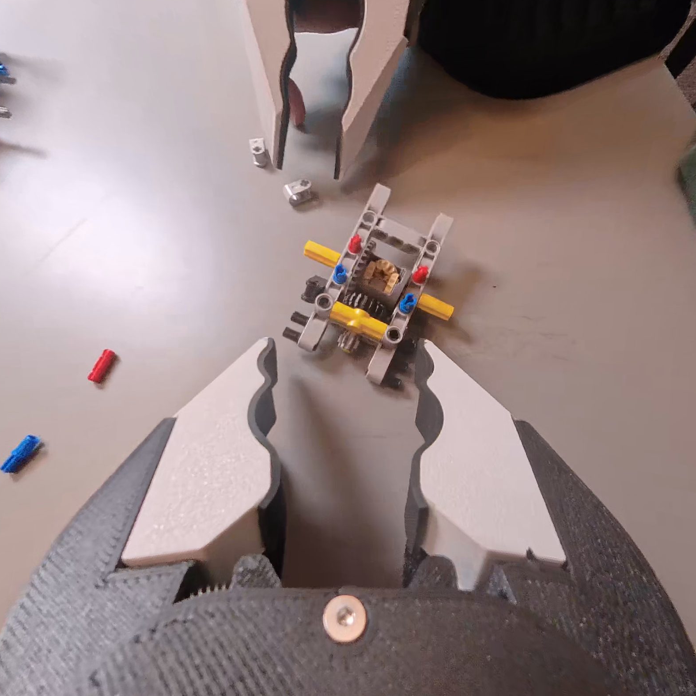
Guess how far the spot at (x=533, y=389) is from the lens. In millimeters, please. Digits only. 161
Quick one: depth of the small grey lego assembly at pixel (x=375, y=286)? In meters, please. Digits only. 0.159
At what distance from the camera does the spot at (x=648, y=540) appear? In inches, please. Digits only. 5.3
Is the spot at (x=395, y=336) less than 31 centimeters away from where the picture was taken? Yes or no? Yes
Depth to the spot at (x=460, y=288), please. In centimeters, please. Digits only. 18.2
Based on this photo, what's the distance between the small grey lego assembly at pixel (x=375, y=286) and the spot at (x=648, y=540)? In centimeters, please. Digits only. 15.0
